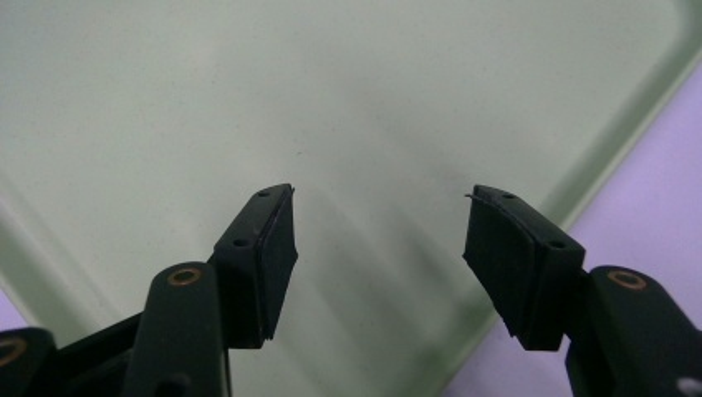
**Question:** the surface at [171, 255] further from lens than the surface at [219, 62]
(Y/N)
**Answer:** N

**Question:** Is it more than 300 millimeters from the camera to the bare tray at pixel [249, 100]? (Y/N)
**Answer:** N

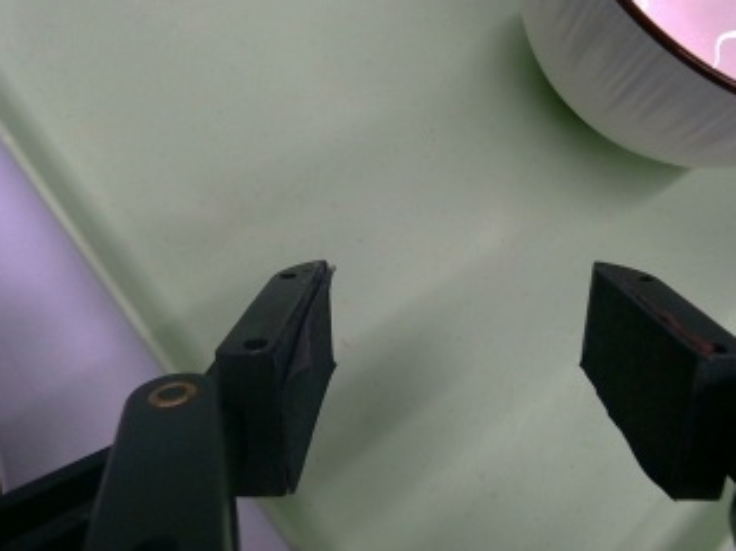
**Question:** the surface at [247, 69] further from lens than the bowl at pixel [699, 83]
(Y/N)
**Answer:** Y

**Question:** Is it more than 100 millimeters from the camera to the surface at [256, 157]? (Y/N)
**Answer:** Y

